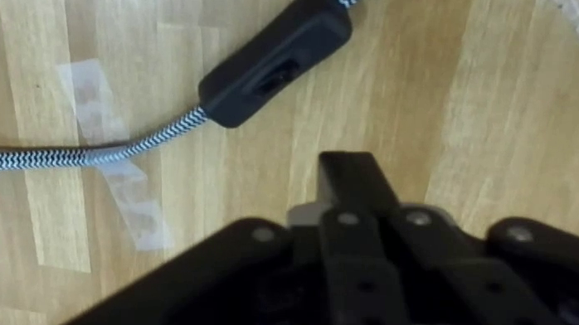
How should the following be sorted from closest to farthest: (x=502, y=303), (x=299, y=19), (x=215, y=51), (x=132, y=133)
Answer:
(x=502, y=303)
(x=299, y=19)
(x=215, y=51)
(x=132, y=133)

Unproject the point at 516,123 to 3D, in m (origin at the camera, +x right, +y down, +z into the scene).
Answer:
(0.079, -0.014, 0.220)

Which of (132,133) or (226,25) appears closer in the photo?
(226,25)

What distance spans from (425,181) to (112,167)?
0.123 m

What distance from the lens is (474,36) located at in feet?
0.670

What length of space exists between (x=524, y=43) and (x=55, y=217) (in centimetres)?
19.7

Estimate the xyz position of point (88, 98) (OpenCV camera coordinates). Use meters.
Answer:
(-0.077, -0.025, 0.227)

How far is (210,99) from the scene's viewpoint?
20.8cm

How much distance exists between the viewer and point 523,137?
223 millimetres

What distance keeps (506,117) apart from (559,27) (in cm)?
3.5

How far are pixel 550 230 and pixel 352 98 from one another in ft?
0.341

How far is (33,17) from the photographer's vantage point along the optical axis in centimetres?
21.1

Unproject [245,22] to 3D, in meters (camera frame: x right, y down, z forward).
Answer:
(-0.015, -0.048, 0.207)

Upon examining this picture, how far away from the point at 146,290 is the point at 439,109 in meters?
0.145

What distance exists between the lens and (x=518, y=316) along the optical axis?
9.5 centimetres

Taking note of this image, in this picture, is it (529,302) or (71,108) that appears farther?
(71,108)

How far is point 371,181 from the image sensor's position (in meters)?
0.150

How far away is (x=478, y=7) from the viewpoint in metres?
0.199

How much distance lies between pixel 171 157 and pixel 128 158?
17 millimetres

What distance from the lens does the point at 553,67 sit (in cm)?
20.8

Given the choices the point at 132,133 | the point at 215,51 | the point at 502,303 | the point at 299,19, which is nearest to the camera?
the point at 502,303

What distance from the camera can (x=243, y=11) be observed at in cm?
20.5
